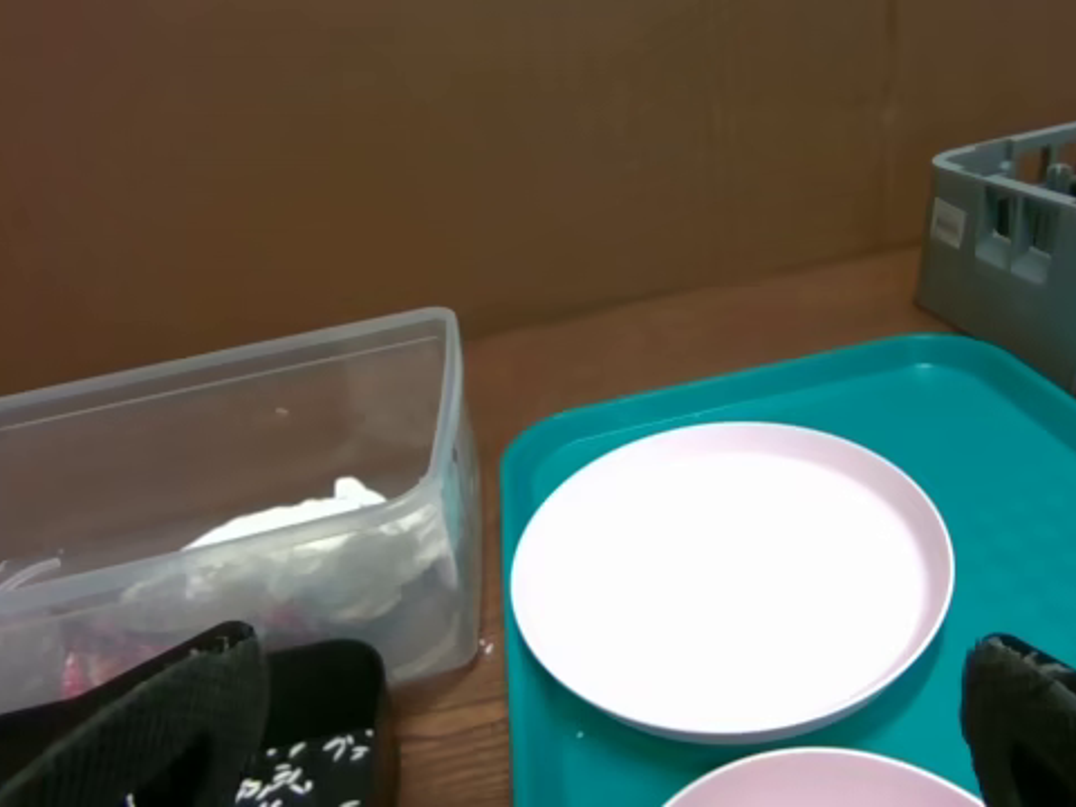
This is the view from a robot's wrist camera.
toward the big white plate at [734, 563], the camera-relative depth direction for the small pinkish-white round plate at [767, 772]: farther
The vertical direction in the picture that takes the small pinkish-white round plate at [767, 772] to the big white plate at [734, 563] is up.
